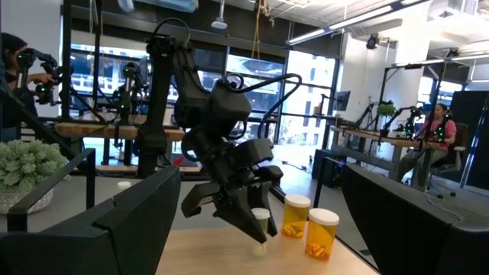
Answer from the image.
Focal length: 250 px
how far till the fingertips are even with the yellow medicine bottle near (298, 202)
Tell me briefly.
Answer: 0.267 meters or so.
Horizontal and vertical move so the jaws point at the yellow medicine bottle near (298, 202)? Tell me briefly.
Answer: Go 0.084 meters right and 0.202 meters down.
